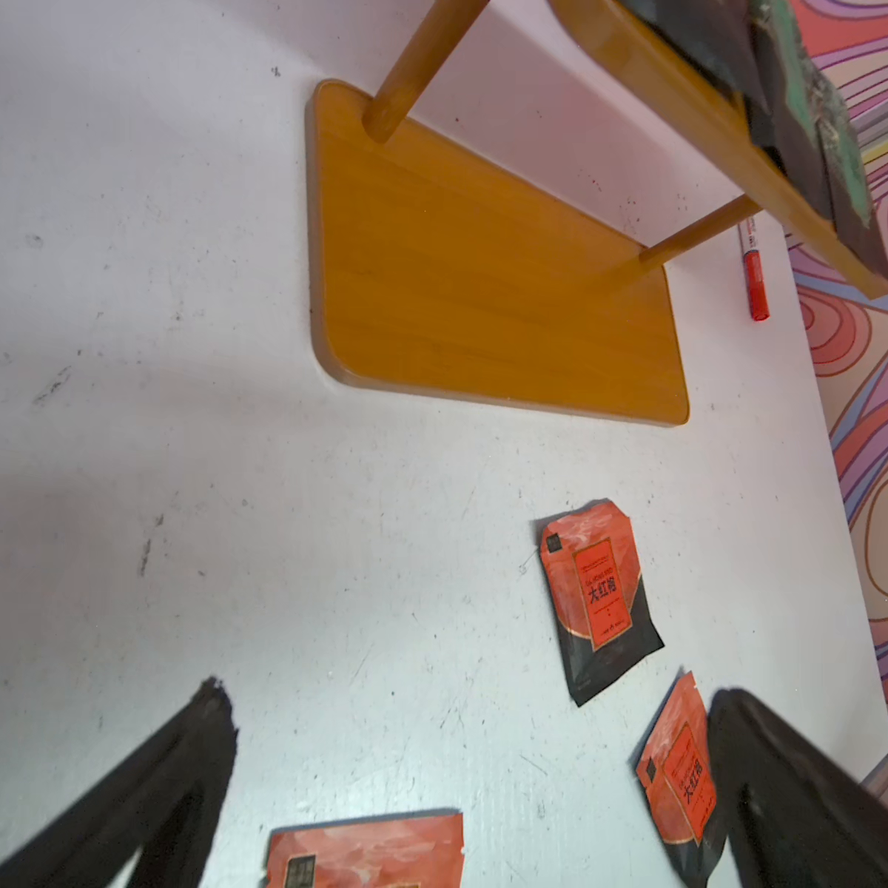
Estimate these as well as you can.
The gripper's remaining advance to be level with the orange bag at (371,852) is 3.2 centimetres.
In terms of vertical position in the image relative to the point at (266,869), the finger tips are further up.
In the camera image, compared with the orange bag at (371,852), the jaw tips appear higher.
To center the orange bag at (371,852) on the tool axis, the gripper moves 3.5 centimetres to the left and 11.3 centimetres down.
